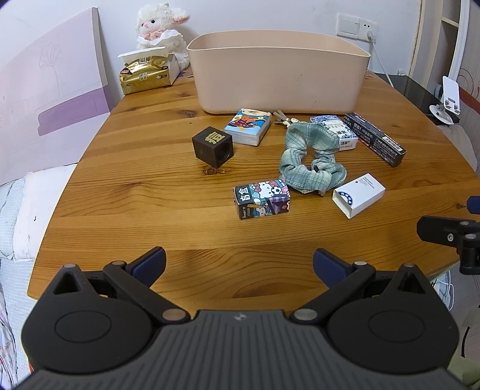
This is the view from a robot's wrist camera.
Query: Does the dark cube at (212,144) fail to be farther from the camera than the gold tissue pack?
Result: yes
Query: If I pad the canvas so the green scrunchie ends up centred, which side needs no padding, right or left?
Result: left
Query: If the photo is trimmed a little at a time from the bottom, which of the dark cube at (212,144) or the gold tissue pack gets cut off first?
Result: the dark cube
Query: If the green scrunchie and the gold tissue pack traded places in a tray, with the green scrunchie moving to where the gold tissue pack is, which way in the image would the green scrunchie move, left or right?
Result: left
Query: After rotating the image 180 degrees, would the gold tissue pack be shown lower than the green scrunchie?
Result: yes
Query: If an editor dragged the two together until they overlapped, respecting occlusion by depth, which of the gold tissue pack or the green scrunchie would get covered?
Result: the gold tissue pack
